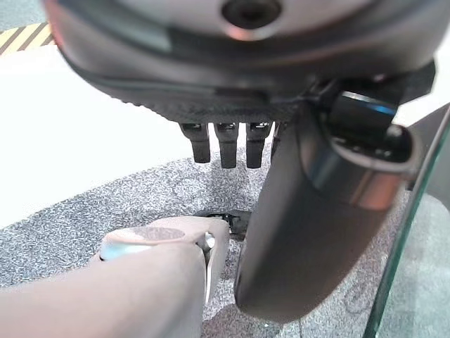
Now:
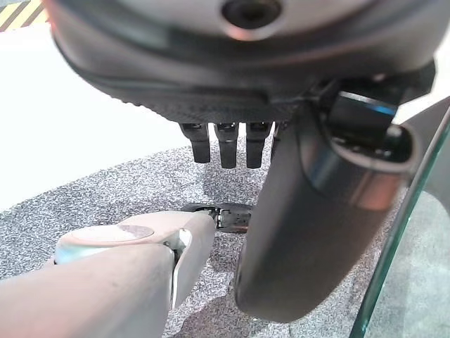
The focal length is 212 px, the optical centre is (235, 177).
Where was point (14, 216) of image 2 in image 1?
[32, 224]
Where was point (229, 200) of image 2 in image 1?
[238, 206]
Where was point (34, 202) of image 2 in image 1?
[51, 210]
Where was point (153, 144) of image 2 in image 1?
[165, 154]
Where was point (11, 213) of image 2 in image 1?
[29, 222]
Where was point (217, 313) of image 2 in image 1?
[229, 318]
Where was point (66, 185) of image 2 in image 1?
[83, 194]
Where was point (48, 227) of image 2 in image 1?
[65, 234]
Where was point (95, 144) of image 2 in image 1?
[111, 155]
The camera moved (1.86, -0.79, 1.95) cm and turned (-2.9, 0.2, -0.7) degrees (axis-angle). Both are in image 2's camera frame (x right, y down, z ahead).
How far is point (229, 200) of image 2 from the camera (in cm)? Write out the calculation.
Match in image 1: (238, 206)
Lens distortion: small
With the camera's turn undone = (238, 206) rotated by (2.9, -0.2, 0.7) degrees = (237, 195)
Parallax in x = 237 - 229 = 8 px, too small to triangulate
Depth ≈ 47.9 cm
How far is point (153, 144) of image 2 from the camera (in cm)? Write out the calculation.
Match in image 1: (165, 154)
Lens distortion: small
With the camera's turn undone = (165, 154) rotated by (2.9, -0.2, 0.7) degrees = (164, 142)
Parallax in x = 164 - 153 = 11 px
Pixels from centre = 164 - 235 = -71 px
Depth = (focal length · move right - pixels from centre · move ahead) / parallax = (212 · 1.86 - (-71) · 1.95) / 11 = (394.32 - (-138.45)) / 11 = 532.77 / 11 = 48.4 cm
